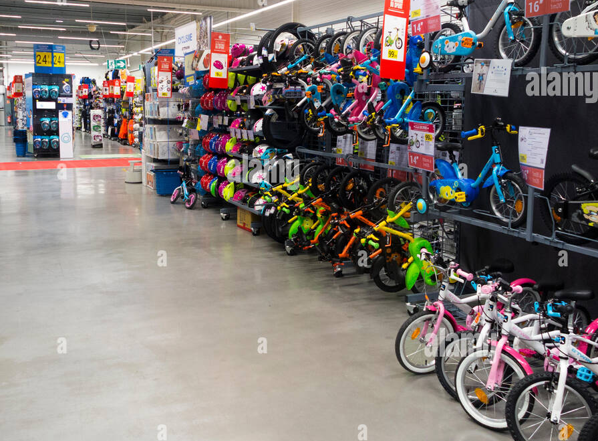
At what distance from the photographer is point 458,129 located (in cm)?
519

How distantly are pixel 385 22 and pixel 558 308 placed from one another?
2.59 m

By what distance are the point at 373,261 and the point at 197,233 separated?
334 centimetres

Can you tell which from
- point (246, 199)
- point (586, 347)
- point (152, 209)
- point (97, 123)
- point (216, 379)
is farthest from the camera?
point (97, 123)

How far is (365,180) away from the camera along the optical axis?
6.32 m

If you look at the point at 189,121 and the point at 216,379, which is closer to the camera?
the point at 216,379

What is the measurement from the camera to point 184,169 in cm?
1079

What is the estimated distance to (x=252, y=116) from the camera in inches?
316

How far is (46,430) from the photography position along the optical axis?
304cm

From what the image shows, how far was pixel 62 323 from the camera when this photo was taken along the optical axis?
4.60 metres

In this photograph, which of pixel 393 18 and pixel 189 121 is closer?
pixel 393 18

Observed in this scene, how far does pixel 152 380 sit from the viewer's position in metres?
3.68

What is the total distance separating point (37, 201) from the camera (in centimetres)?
1017

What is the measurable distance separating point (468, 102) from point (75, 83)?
32.0 metres

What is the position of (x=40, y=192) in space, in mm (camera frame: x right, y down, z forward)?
(-5254, -568, 11167)

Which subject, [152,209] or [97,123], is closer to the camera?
[152,209]

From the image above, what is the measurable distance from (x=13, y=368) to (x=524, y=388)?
319 cm

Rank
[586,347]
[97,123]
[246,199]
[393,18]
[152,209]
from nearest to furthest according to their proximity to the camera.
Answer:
[586,347] < [393,18] < [246,199] < [152,209] < [97,123]

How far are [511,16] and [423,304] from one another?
7.84ft

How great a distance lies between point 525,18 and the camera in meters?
4.13

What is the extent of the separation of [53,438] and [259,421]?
1114mm

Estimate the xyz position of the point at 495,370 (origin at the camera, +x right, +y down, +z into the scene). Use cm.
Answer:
(109, 84, 327)

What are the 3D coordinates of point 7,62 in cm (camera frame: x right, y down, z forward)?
(-1938, -1046, 3610)
